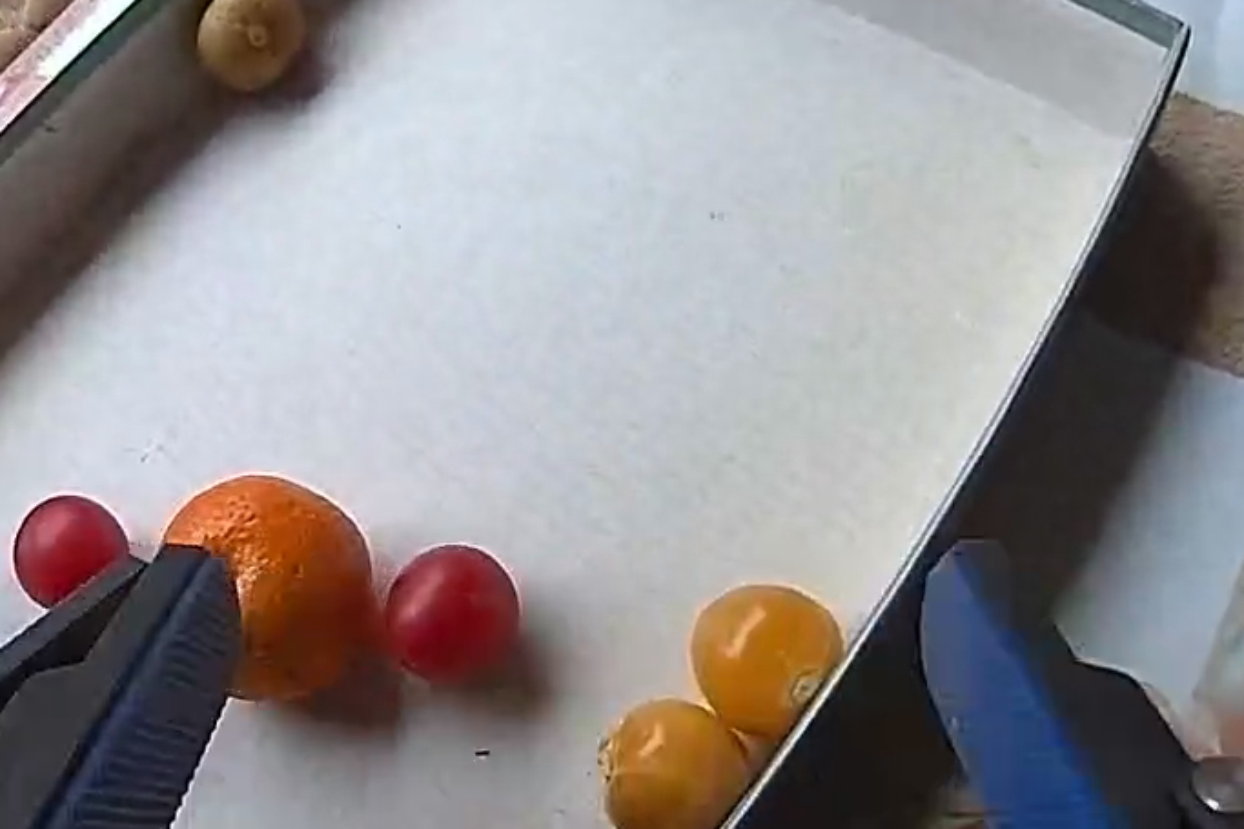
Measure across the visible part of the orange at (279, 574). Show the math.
Physical span ≈ 3.7 cm
Opposite edges: (235, 478), (330, 684)
Apparent span = √((330 - 235)² + (684 - 478)²) = 227 px
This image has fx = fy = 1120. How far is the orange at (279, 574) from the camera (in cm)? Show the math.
Depth = focal length × physical span / apparent span = 1120 × 3.7 / 227 = 18.3 cm
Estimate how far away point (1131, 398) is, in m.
0.190
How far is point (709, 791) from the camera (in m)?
0.148
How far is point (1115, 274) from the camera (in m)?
0.205
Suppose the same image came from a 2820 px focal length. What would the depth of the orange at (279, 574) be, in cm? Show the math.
Depth = focal length × physical span / apparent span = 2820 × 3.7 / 227 = 46.0 cm
